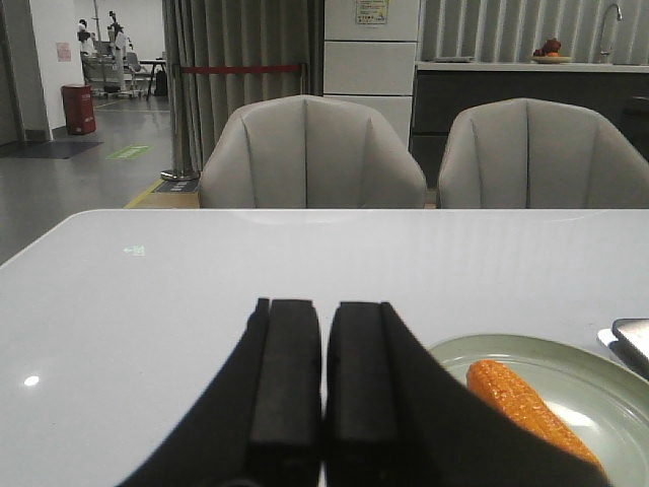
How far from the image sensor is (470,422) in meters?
0.073

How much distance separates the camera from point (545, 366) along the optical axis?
428 millimetres

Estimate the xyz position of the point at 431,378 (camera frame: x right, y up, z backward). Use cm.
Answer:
(1.8, -2.7, -8.4)

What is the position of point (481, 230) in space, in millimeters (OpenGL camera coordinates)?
(243, -15, -777)

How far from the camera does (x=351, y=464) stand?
0.078 metres

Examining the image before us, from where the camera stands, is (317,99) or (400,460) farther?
(317,99)

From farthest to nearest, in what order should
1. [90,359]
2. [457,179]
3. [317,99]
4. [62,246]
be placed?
[317,99] → [457,179] → [62,246] → [90,359]

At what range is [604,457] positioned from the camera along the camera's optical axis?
13.33 inches

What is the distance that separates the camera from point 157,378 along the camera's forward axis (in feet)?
1.389

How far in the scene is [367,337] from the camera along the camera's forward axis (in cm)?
10.2

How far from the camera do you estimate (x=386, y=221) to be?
31.96 inches

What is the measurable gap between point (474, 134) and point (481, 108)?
3.63 inches

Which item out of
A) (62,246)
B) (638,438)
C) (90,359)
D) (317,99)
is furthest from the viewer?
(317,99)

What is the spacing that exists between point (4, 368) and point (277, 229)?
407mm

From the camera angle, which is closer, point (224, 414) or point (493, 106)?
point (224, 414)

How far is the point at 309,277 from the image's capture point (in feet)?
2.000

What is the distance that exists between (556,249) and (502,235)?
7.8 cm

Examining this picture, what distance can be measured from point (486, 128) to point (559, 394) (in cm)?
85.6

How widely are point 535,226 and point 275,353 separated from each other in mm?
787

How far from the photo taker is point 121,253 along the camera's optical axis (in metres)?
0.668

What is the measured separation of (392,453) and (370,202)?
104.0cm

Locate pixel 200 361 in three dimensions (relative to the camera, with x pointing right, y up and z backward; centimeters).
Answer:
(-11.2, -12.6, -44.7)
